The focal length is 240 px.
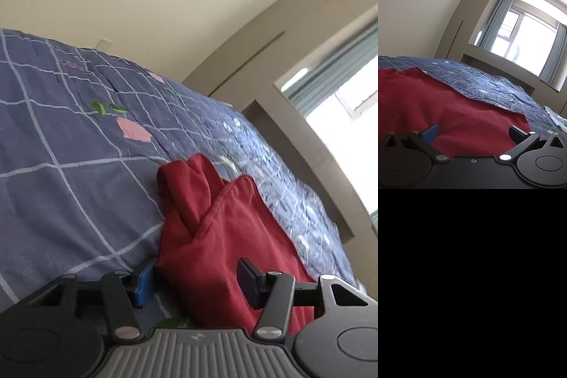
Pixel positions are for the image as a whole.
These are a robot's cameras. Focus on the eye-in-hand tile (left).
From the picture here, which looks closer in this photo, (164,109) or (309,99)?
(164,109)

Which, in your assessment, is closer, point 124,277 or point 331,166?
point 124,277

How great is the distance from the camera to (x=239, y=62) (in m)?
1.71

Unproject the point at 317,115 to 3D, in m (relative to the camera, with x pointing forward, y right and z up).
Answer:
(1.995, 1.209, 0.720)

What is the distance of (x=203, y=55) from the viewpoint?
1.75 m

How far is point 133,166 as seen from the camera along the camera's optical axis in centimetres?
20.6

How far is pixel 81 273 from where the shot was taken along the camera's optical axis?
10.9 cm

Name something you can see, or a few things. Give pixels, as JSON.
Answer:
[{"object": "dark red knitted garment", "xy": [228, 226]}]

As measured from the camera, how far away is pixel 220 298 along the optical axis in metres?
0.13

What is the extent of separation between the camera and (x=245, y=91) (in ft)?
5.72

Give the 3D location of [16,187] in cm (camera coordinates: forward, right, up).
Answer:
(10.8, -9.5, 0.2)

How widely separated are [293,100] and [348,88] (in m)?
0.68

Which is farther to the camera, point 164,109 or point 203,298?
point 164,109

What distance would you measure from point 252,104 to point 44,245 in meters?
1.90

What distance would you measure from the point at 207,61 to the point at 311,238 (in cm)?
169.8

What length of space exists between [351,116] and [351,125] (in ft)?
0.35

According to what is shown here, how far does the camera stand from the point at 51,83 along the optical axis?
191 mm

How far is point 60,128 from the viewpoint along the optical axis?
0.16 m
